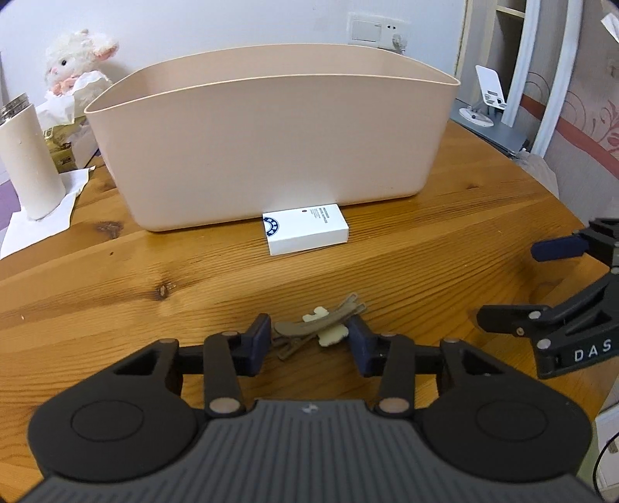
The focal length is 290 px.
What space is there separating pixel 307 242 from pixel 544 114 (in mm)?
818

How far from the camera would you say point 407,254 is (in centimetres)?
22.1

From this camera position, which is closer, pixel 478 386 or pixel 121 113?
pixel 478 386

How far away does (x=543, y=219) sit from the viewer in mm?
271

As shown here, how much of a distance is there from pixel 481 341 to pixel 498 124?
0.71 meters

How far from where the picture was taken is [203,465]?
0.04 meters

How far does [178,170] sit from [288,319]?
12.1 centimetres

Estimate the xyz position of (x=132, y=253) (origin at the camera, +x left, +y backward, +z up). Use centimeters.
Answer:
(15.2, -20.9, 0.2)

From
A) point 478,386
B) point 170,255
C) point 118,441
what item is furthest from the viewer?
point 170,255

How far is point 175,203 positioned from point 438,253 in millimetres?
207

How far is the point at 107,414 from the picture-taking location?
0.156ft

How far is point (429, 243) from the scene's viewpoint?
0.23 m

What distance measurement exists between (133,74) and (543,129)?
0.86m

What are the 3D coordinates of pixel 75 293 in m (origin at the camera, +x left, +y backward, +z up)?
(0.196, -0.178, -0.030)

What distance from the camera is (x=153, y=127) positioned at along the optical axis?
143mm

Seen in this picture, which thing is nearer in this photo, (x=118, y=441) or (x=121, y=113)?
(x=118, y=441)

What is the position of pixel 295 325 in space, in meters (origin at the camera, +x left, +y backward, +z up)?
(0.011, -0.160, -0.039)

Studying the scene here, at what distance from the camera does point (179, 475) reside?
0.121 ft

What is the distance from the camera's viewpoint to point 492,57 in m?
0.65

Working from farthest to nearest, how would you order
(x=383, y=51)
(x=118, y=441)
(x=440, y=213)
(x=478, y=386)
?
(x=383, y=51), (x=440, y=213), (x=478, y=386), (x=118, y=441)

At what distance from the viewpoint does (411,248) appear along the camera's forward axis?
22.5 centimetres

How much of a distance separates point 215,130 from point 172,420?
0.16 m

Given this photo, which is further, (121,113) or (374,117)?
(374,117)
